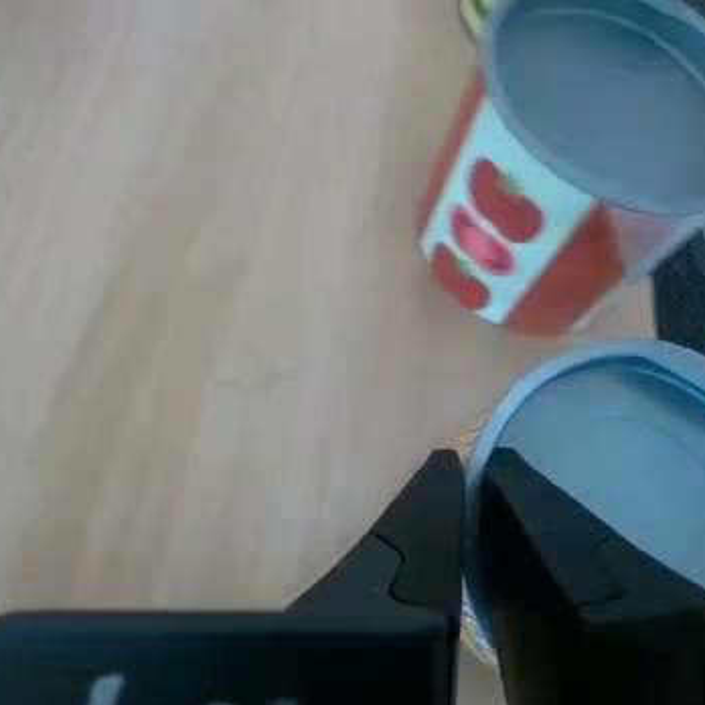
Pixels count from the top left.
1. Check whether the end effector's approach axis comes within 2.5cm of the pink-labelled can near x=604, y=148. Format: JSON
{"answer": false}
